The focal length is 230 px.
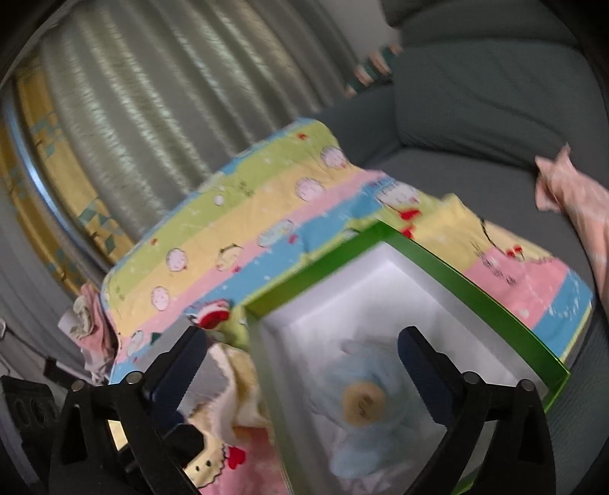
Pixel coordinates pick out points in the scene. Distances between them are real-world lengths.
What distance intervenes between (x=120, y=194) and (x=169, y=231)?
1.710ft

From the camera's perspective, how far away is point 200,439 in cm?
8.4

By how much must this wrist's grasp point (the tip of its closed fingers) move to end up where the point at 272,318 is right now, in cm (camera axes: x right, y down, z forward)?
(-4.1, 3.8, 17.0)

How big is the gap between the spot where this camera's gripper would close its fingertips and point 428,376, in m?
0.073

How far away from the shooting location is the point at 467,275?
0.810 feet

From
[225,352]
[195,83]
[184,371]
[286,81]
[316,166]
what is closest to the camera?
[184,371]

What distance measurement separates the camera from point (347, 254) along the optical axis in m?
0.291

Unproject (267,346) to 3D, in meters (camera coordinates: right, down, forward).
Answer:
(-0.041, 0.098, 0.255)

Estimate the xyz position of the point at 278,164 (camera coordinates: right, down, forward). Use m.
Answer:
(-0.069, -0.278, 0.638)

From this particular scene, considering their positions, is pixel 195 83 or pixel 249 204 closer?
pixel 249 204

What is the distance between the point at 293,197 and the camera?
653 mm

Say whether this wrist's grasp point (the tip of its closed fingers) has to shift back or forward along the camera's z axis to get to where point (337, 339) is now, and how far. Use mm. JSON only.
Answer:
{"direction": "forward", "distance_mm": 140}

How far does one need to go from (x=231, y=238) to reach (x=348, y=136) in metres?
0.480

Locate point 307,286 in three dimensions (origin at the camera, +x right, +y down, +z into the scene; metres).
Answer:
(0.006, 0.032, 0.293)

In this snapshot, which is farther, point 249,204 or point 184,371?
point 249,204

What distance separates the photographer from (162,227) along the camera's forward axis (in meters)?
0.662

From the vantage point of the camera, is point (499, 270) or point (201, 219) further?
point (201, 219)

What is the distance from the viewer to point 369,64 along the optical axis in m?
0.683

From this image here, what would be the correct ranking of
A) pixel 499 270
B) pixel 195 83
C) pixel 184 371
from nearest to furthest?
pixel 184 371 → pixel 499 270 → pixel 195 83

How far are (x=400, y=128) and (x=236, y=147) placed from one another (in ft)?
2.352

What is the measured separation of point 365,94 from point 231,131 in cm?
61.2

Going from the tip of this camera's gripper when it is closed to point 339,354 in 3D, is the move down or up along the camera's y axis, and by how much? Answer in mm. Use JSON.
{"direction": "down", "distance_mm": 70}

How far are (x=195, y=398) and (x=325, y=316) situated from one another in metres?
0.212

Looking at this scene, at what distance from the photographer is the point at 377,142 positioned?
2.232 feet

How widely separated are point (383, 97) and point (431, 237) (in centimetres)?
65.4

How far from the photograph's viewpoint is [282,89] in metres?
0.929

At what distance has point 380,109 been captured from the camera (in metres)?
0.657
